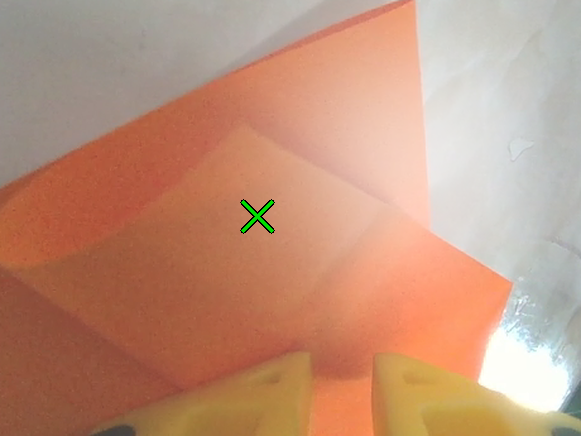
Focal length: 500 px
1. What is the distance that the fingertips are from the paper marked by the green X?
40 millimeters
